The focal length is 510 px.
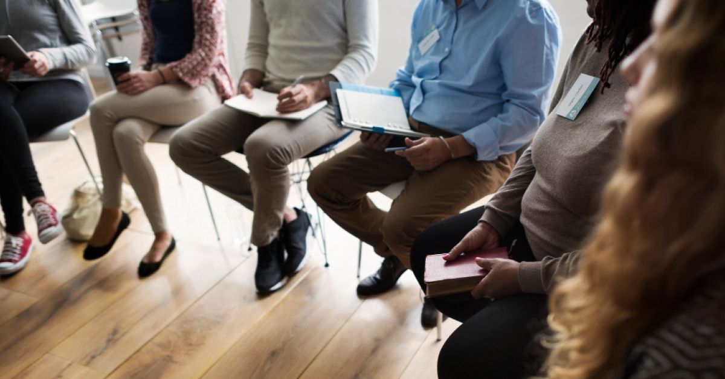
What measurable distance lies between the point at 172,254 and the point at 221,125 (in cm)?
64

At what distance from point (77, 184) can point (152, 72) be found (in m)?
1.11

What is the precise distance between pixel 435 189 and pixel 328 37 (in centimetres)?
81

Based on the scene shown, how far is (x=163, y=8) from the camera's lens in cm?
201

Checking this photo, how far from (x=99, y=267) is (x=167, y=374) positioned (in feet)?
2.49

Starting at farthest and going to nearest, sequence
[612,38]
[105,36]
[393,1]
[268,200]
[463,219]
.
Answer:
[105,36], [393,1], [268,200], [463,219], [612,38]

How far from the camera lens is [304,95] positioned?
176cm

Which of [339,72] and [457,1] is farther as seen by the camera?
[339,72]

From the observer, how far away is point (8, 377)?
1.59 m

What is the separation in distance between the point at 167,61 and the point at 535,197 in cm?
163

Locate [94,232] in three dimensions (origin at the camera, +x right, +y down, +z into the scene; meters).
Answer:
(-1.11, 0.18, 2.10)

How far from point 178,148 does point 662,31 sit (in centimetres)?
168

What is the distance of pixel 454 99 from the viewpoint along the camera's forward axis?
151 cm

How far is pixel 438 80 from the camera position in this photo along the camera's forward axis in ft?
5.09

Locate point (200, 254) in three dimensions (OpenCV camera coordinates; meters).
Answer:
(-0.68, 0.28, 2.14)

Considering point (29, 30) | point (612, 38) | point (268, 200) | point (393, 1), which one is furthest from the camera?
point (393, 1)

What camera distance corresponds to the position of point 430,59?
5.22 ft

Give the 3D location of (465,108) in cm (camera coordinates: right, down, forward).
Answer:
(30, -24, 149)

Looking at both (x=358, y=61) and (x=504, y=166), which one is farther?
(x=358, y=61)

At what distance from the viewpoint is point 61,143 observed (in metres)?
3.27

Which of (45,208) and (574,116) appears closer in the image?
(574,116)

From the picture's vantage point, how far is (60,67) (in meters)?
2.10

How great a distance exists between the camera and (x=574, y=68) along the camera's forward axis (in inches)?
45.3
